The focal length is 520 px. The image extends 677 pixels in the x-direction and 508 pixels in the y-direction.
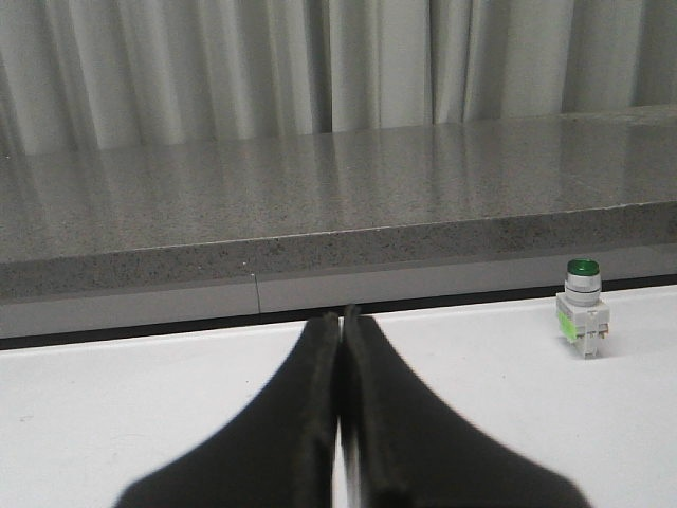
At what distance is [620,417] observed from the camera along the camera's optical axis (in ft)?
1.240

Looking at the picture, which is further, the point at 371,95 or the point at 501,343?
the point at 371,95

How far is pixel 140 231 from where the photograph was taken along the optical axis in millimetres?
563

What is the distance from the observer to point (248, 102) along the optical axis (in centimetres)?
107.0

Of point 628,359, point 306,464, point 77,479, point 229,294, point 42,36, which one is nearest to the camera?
point 306,464

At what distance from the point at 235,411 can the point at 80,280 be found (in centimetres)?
21.8

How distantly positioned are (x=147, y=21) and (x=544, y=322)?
2.945 feet

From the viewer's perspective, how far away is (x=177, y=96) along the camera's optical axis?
1.052m

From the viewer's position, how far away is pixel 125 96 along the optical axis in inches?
42.25

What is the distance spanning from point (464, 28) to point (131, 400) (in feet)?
2.993

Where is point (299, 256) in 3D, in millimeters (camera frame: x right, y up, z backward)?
(-40, -26, -519)

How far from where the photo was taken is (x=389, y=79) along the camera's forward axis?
3.514 feet

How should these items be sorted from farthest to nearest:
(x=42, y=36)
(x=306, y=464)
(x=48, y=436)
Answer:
1. (x=42, y=36)
2. (x=48, y=436)
3. (x=306, y=464)

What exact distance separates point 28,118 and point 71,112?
0.079m

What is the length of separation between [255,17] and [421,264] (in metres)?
0.720

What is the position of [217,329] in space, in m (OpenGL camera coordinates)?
(-0.128, -0.104, -0.543)

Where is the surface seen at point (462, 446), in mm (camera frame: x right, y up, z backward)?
(16, -28, -68)

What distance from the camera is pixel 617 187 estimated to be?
56.9cm

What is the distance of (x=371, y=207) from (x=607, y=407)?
294mm

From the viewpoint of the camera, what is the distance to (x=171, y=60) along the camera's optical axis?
1.024 meters

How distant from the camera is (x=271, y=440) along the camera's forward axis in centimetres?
6.9

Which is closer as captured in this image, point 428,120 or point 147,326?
point 147,326

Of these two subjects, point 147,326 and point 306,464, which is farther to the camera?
point 147,326
